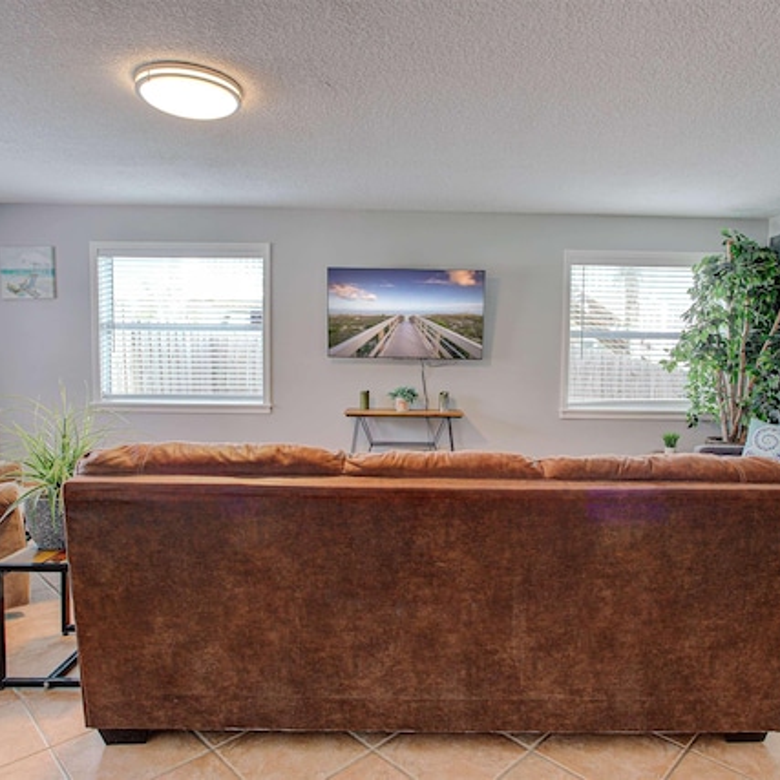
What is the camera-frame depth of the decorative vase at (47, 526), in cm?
190.6
